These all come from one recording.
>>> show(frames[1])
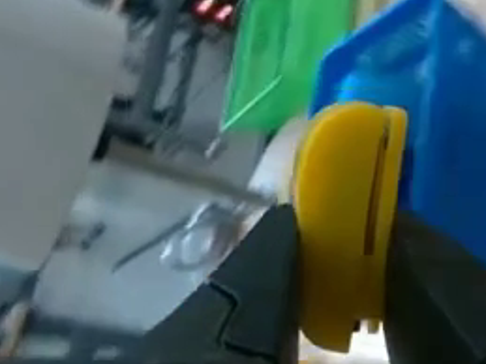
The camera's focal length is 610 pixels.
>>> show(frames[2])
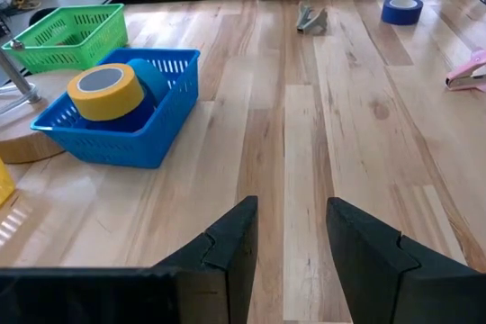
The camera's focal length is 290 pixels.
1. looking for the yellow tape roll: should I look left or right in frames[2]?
left
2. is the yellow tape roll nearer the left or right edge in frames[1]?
right
